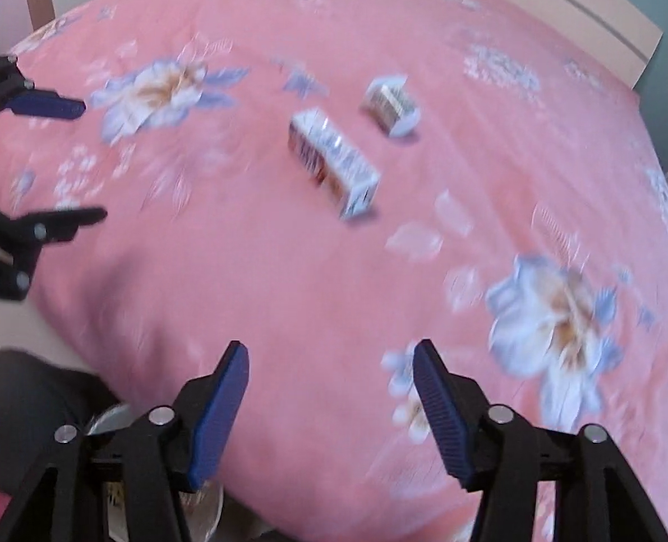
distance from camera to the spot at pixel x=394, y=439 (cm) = 24.5
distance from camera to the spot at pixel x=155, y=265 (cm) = 27.4
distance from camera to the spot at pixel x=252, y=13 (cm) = 56.5
